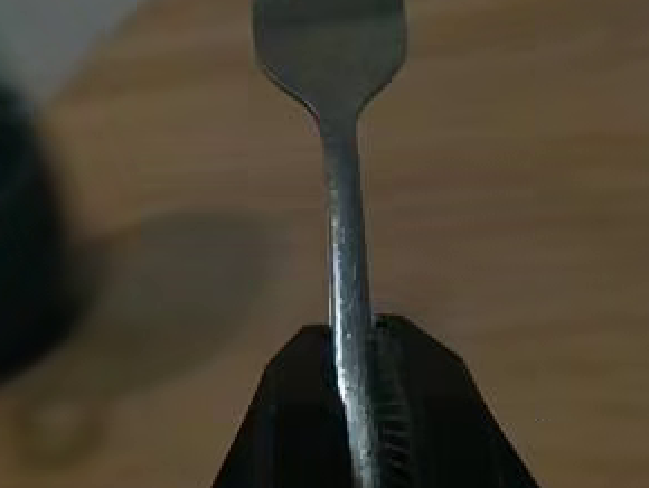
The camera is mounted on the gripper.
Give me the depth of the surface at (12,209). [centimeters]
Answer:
24.1 centimeters, roughly.
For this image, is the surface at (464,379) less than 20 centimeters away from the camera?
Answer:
Yes
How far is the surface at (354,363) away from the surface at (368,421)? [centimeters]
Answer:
Around 0.7 centimeters.
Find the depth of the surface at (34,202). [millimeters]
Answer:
About 250 millimeters from the camera.
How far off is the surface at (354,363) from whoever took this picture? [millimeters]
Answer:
Roughly 93 millimeters.
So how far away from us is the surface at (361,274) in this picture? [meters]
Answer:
About 0.105 meters from the camera.
